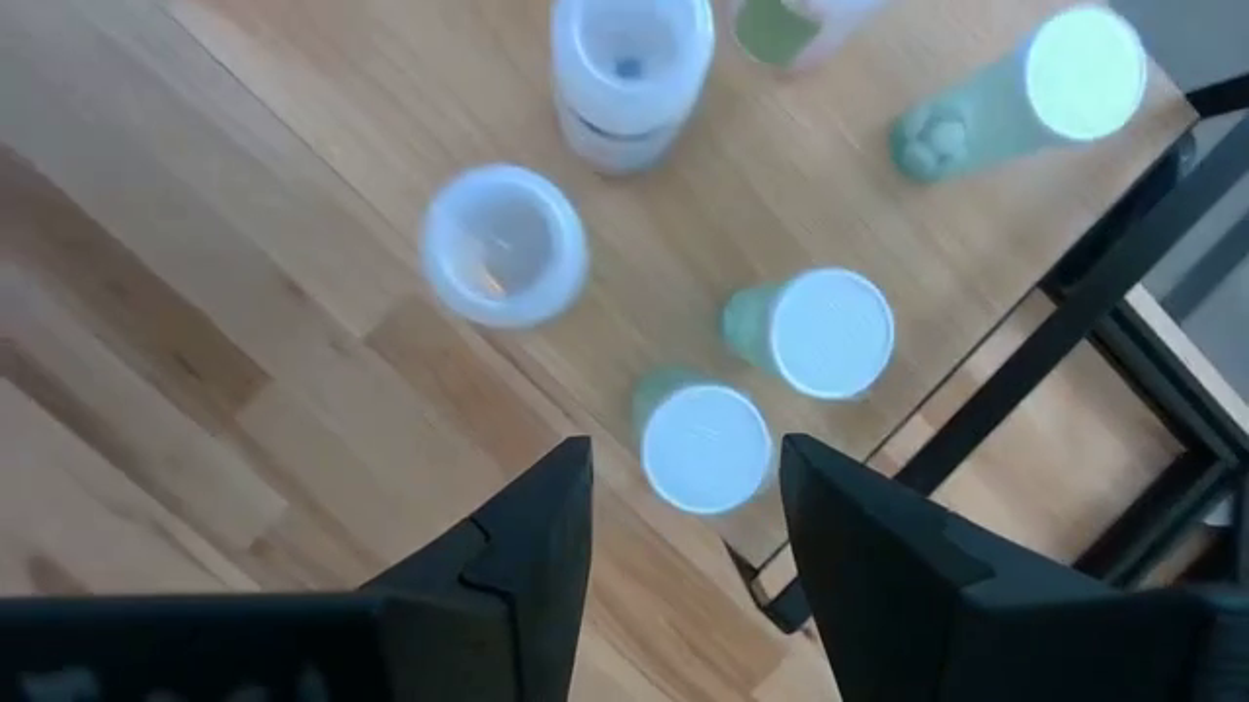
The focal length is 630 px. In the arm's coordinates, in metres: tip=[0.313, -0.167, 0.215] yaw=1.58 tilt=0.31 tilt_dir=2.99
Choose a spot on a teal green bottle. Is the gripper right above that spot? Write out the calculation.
Teal green bottle: pixel (703, 447)
Where the gripper would land: (683, 438)
Error right in the picture ≈ 0.004 m
Error up in the picture ≈ -0.002 m
Picture right, in the arm's axes = (cos(yaw), sin(yaw)) = (cos(1.58), sin(1.58)) = (-0.009, 1.000)
Picture up, in the arm's axes = (-sin(yaw), cos(yaw)) = (-1.000, -0.009)
Move = error right * picture right + error up * picture up = 0.004 * (-0.009, 1.000) + (-0.002) * (-1.000, -0.009) = (0.002, 0.004) m
Goal = tip + move = (0.313, -0.167) + (0.002, 0.004) = (0.315, -0.163) m
Length of the move = sqrt(0.002^2 + 0.004^2) = 0.004 m
Lined up (within 0.02 m)? 0.004 < 0.02, so yes
